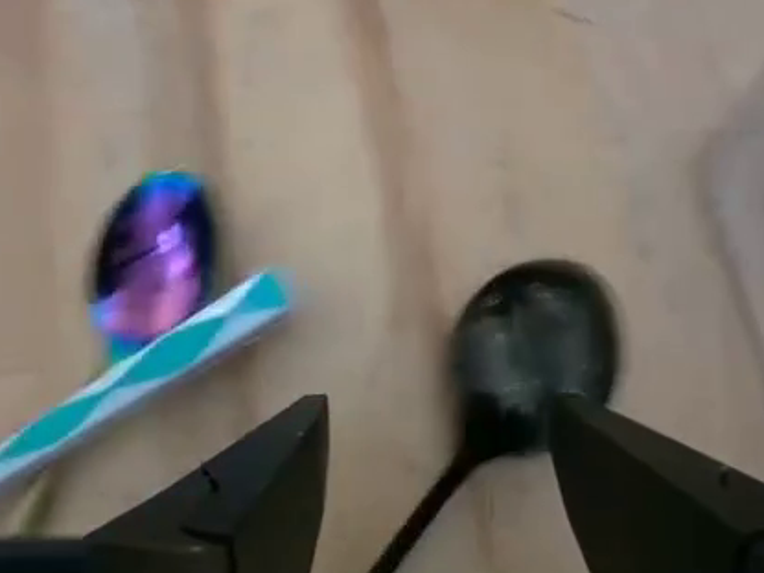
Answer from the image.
Query: Keeping the black spoon at (527,356) visible while masking the purple spoon at (153,257), from which side of the image should a card slide in: left or right?
Result: left
Query: A vertical partition drawn in the image halfway between the black spoon at (527,356) and the purple spoon at (153,257) splits the picture in two. Which part holds the purple spoon at (153,257): left or right?
Result: left
